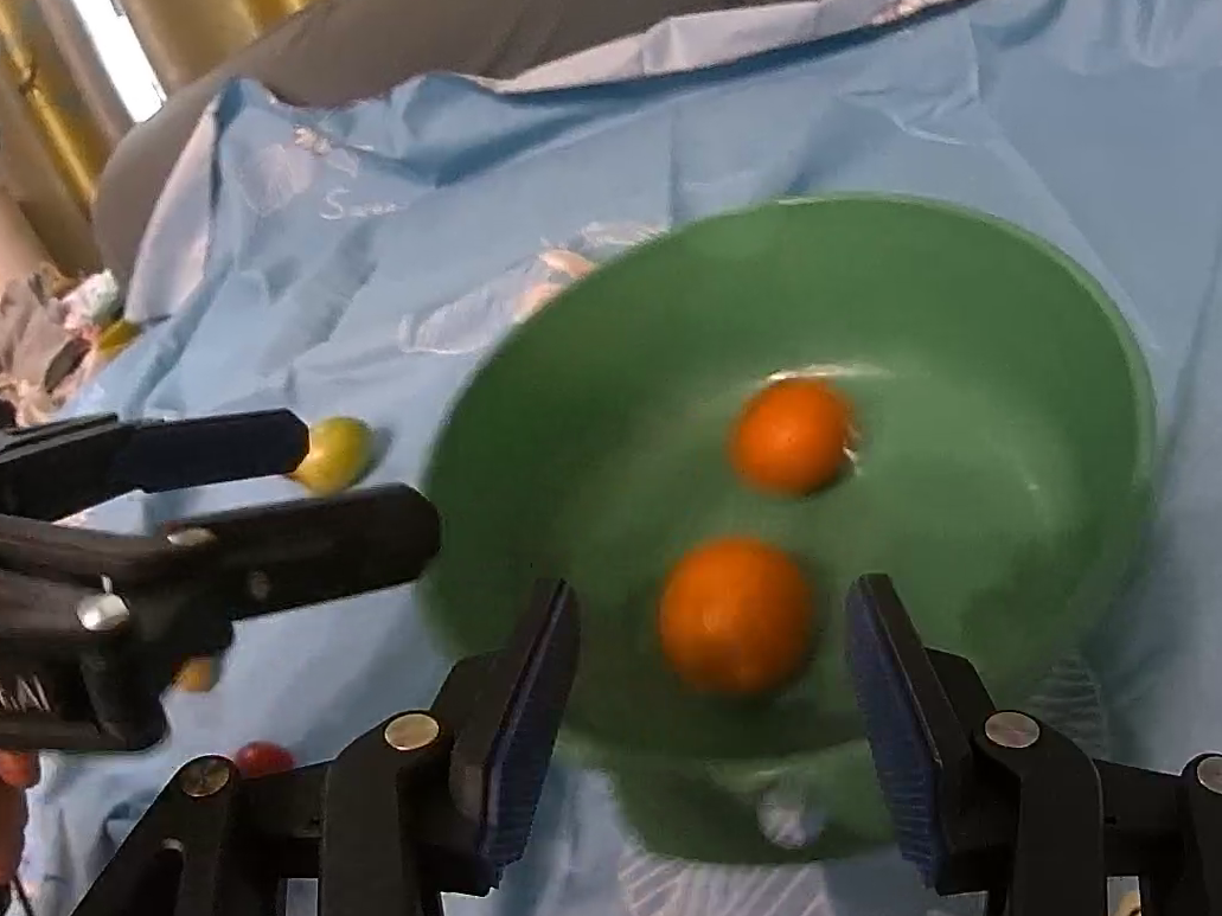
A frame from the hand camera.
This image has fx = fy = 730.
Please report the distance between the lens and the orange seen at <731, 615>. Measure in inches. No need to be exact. I'd estimate 8 in.
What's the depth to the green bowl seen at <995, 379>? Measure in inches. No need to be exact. About 9 in from the camera.
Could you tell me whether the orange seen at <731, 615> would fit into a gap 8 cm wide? Yes.
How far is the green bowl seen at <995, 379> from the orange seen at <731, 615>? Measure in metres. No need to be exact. Roughly 0.12 m in a straight line.
